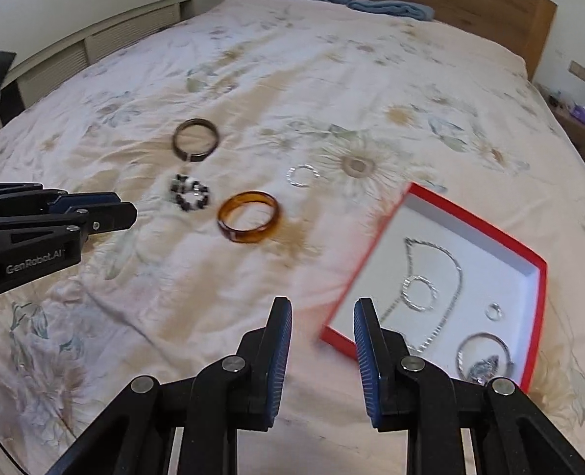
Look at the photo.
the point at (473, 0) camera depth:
1.017 m
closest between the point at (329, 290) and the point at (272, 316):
the point at (272, 316)
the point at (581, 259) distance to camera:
0.292 m
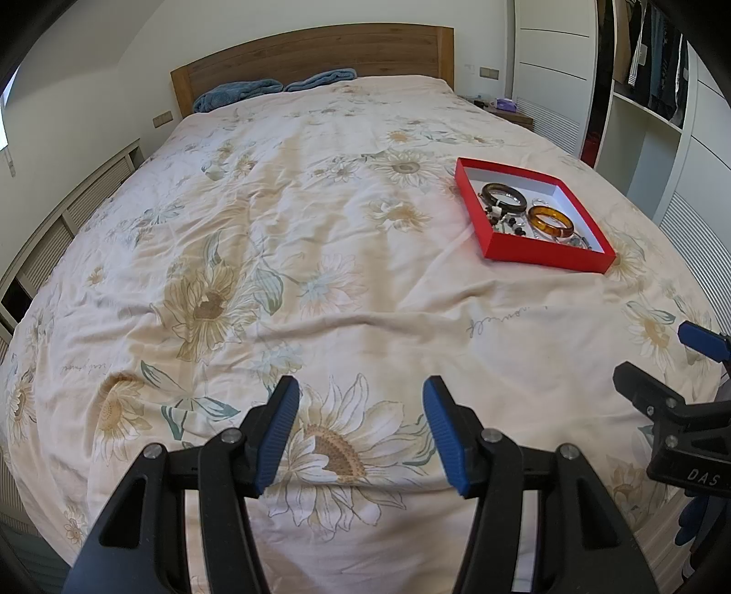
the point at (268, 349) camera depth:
0.242 m
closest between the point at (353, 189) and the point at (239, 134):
the point at (353, 189)
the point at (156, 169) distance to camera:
0.739 m
